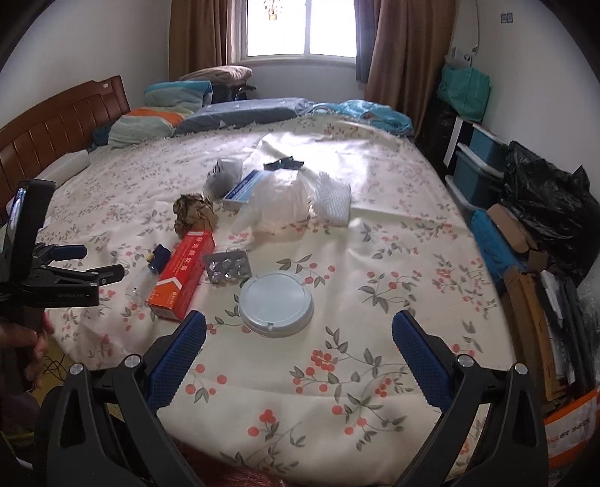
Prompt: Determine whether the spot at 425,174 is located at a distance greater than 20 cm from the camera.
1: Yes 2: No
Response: 1

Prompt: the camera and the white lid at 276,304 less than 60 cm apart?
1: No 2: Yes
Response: 2

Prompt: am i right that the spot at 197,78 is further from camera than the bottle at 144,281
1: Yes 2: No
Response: 1

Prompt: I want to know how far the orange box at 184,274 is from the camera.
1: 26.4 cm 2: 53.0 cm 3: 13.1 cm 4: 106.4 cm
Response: 1

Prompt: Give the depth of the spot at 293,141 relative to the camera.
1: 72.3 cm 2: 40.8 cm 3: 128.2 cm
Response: 1

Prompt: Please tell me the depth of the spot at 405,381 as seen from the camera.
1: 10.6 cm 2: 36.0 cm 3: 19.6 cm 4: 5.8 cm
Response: 3

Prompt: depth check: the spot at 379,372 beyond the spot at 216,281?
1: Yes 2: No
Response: 2

